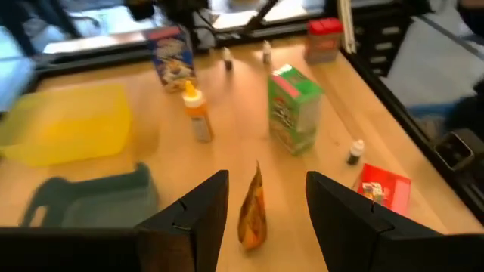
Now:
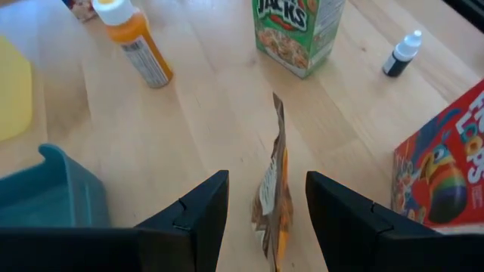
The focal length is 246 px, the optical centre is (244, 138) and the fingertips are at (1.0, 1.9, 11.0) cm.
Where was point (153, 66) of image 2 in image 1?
[204, 131]
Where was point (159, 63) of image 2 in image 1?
[208, 130]
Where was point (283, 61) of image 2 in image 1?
[283, 142]
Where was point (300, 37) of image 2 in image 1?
[290, 131]
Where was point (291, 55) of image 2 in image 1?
[286, 140]
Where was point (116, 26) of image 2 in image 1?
[191, 108]
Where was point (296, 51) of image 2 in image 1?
[288, 138]
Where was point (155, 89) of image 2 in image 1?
[201, 143]
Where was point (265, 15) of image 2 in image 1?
[273, 114]
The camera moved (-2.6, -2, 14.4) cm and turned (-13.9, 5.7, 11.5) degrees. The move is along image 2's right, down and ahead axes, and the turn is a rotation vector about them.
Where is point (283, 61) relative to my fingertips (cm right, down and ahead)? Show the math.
Match in image 1: (283, 142)
Lens distortion: small
Corrected for the turn = (283, 142) rotated by (13.9, -5.7, -11.5) degrees = (253, 76)
Disparity in x = 253 − 283 = -30 px
Pixels from centre = 253 − 244 = 9 px
Depth = (focal length × move right − pixels from centre × move ahead) / disparity = (246 × (-2.6) − 9 × 14.4) / (-30) = (-639.6 − 129.6) / (-30) = -769.2 / (-30) = 25.6 cm
Right of the camera = (x − centre x) × depth / focal length = (283 − 244) × 25.6 / 246 = 4.1 cm
Down from the camera = (y − centre y) × depth / focal length = (61 − 138) × 25.6 / 246 = -8.0 cm
From the fingertips = (right, down, depth) − fingertips = (4.1, -8.0, 25.6) − (1.0, 1.9, 11.0) = (3.1, -9.9, 14.6) cm
Between the fingers? no
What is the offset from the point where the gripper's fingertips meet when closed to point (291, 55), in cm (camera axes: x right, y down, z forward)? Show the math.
Match in image 1: (286, 140)
Lens distortion: small
Corrected for the turn = (286, 140) rotated by (13.9, -5.7, -11.5) degrees = (256, 74)
Disparity in x = 256 − 291 = -35 px
Pixels from centre = 256 − 244 = 12 px
Depth = (focal length × move right − pixels from centre × move ahead) / disparity = (246 × (-2.6) − 12 × 14.4) / (-35) = (-639.6 − 172.8) / (-35) = -812.4 / (-35) = 23.2 cm
Right of the camera = (x − centre x) × depth / focal length = (291 − 244) × 23.2 / 246 = 4.4 cm
Down from the camera = (y − centre y) × depth / focal length = (55 − 138) × 23.2 / 246 = -7.8 cm
From the fingertips = (right, down, depth) − fingertips = (4.4, -7.8, 23.2) − (1.0, 1.9, 11.0) = (3.4, -9.7, 12.2) cm
Between the fingers? no
